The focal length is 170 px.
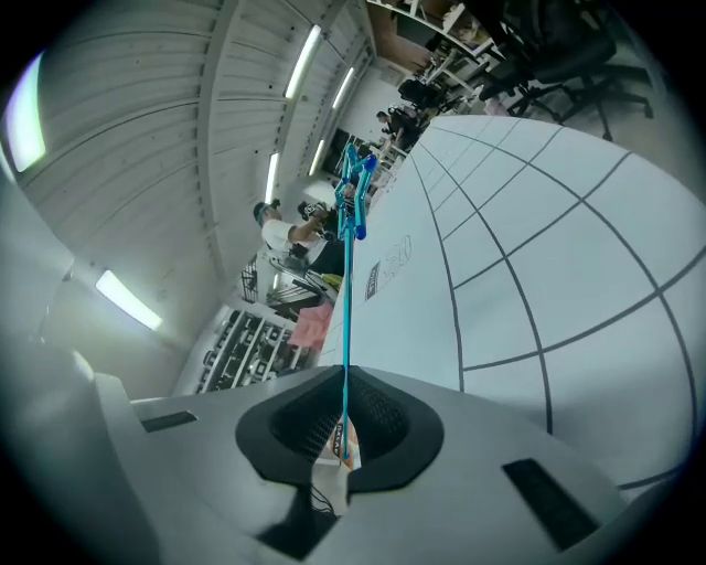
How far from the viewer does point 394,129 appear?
9.009 ft

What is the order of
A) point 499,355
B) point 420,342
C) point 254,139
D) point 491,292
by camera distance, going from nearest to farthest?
point 499,355, point 491,292, point 420,342, point 254,139

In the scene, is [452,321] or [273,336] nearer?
[452,321]

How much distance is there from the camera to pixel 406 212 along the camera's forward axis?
320 mm

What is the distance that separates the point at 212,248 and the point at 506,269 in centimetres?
374.7

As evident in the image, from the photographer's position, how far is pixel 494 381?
2.90 inches

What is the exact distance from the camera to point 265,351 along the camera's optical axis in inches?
106.65

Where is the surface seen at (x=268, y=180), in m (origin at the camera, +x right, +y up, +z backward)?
(-1.597, 1.997, -2.781)

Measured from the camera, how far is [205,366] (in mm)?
2137

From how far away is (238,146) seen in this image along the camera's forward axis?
1.91 meters

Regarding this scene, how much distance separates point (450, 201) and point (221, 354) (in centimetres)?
341.0

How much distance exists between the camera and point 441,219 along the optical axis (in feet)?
0.64

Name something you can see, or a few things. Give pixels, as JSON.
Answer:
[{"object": "thin teal star stick", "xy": [346, 297]}]

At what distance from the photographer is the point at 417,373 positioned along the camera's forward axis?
0.14m

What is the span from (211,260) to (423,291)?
3.87 meters

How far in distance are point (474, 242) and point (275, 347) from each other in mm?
3283

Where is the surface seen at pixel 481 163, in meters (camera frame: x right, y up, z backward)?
(0.158, 0.144, -0.147)

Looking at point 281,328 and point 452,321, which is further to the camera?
point 281,328
